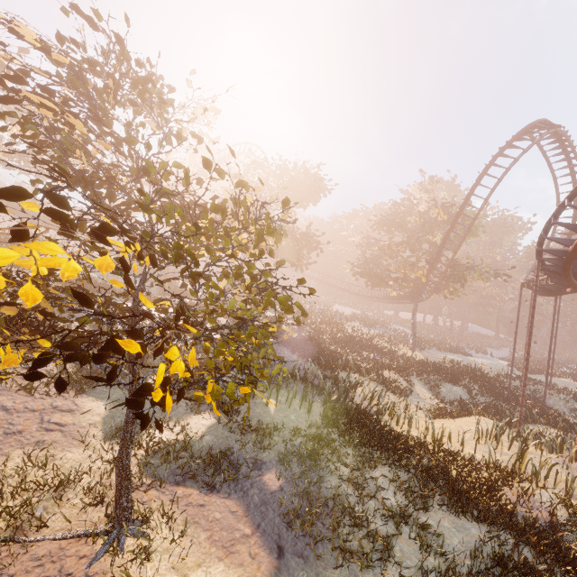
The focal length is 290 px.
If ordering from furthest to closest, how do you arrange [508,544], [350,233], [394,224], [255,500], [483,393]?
1. [350,233]
2. [394,224]
3. [483,393]
4. [508,544]
5. [255,500]

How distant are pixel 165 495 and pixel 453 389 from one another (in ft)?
73.5

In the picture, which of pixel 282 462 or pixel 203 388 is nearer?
pixel 203 388

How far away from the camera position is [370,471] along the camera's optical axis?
330 inches

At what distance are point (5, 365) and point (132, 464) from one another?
460 centimetres

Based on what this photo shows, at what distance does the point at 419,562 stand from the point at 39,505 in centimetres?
729

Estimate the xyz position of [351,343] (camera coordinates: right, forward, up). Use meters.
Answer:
(6.16, 28.34, -5.45)

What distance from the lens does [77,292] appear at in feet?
7.12

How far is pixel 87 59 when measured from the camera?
348 cm

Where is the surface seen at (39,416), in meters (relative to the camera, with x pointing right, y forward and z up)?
(-6.17, 7.14, -3.18)

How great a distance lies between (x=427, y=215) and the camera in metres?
38.9

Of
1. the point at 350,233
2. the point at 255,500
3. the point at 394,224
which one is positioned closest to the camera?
the point at 255,500

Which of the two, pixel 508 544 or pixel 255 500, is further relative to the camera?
pixel 508 544

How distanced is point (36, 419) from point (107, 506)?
350 centimetres

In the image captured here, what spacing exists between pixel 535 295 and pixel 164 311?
57.1ft

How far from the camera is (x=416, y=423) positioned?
14172 mm

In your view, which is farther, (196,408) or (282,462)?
(196,408)

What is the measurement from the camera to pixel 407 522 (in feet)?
22.2

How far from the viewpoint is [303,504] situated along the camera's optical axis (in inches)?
250

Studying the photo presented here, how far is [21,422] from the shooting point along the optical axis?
682 centimetres

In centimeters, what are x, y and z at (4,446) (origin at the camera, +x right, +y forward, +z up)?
(-603, 611, -335)

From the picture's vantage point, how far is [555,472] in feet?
35.4

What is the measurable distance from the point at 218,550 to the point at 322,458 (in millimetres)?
4009
